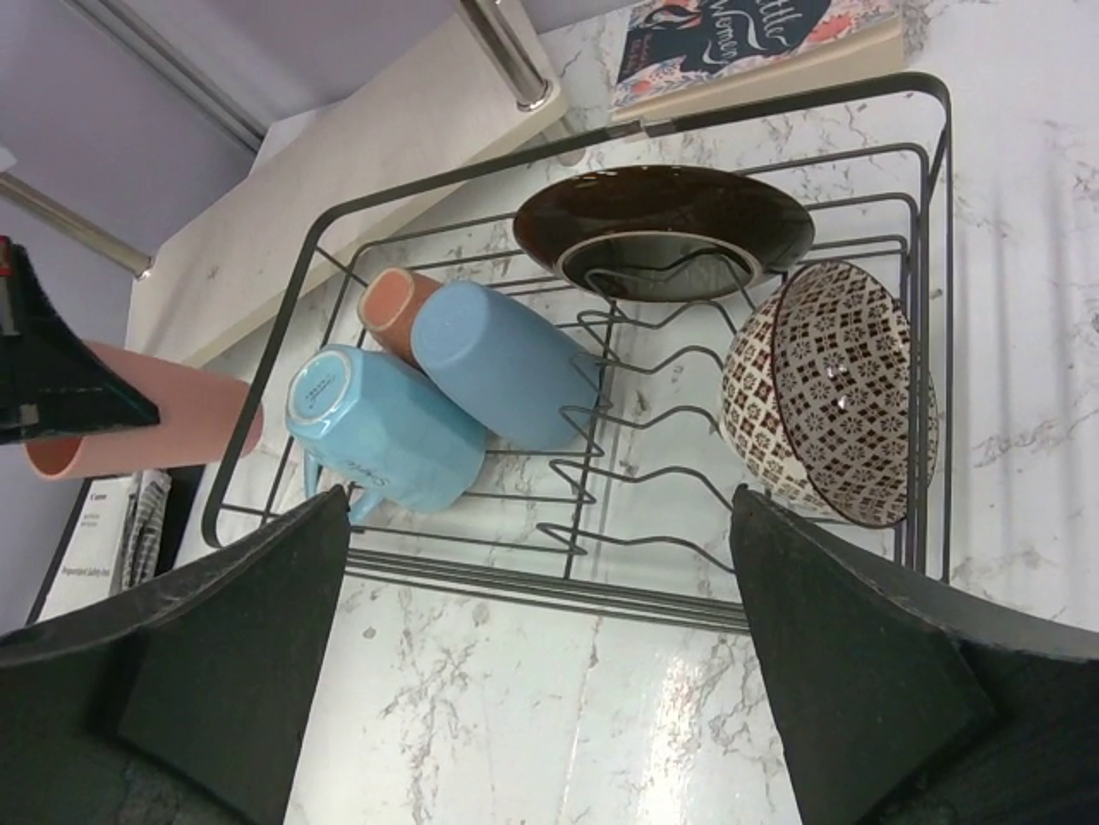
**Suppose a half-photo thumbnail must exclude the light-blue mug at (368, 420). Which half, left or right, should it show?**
right

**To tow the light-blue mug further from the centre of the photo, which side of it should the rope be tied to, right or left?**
left

